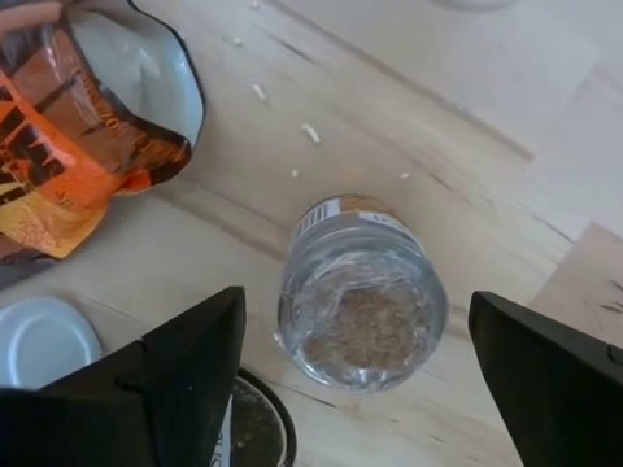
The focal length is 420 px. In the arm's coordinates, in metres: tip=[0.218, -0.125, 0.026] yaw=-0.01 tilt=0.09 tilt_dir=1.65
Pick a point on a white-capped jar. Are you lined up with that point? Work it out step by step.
White-capped jar: pixel (16, 349)
Spot straight below the gripper: (362, 308)
Error right in the image ≈ -0.100 m
Error up in the image ≈ -0.018 m
Image right, in the arm's axes = (cos(yaw), sin(yaw)) = (cos(-0.01), sin(-0.01)) = (1.000, -0.010)
Image up, in the arm's axes = (-sin(yaw), cos(yaw)) = (0.010, 1.000)
Move = error right · image right + error up · image up = -0.100 · (1.000, -0.010) + (-0.018) · (0.010, 1.000) = (-0.100, -0.017) m
Target = tip + move = (0.218, -0.125) + (-0.100, -0.017) = (0.118, -0.142) m
Length of the move = √((-0.100)² + (-0.017)²) = 0.101 m
Lined up (within 0.02 m)? 0.101 ≥ 0.02, so no
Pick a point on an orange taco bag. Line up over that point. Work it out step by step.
Orange taco bag: pixel (9, 143)
Spot straight below the gripper: (362, 308)
Error right in the image ≈ -0.103 m
Error up in the image ≈ 0.041 m
Image right, in the arm's axes = (cos(yaw), sin(yaw)) = (cos(-0.01), sin(-0.01)) = (1.000, -0.010)
Image up, in the arm's axes = (-sin(yaw), cos(yaw)) = (0.010, 1.000)
Move = error right · image right + error up · image up = -0.103 · (1.000, -0.010) + 0.041 · (0.010, 1.000) = (-0.103, 0.042) m
Target = tip + move = (0.218, -0.125) + (-0.103, 0.042) = (0.115, -0.083) m
Length of the move = √((-0.103)² + 0.042²) = 0.111 m
Lined up already (within 0.02 m)? 0.111 ≥ 0.02, so no
